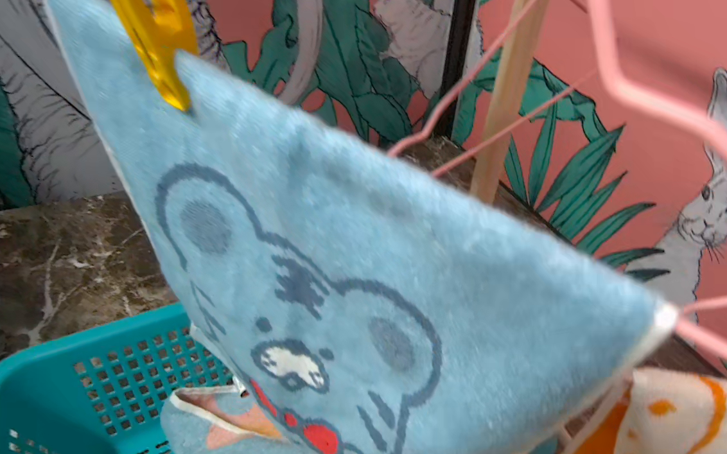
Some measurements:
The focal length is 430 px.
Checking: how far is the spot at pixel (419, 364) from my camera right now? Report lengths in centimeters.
about 16.7 centimeters
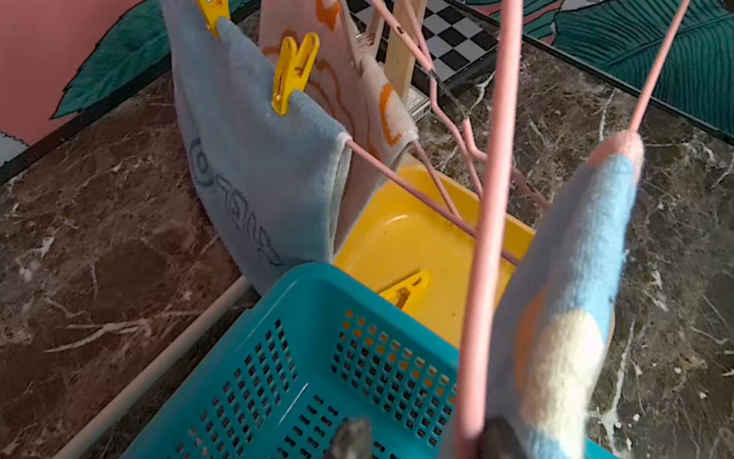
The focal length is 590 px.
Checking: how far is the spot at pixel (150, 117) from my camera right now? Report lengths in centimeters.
about 67.1 centimeters
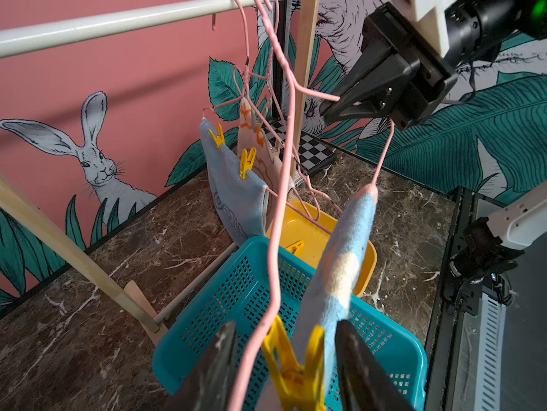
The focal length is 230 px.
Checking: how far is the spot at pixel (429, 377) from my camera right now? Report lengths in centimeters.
about 42.7 centimeters
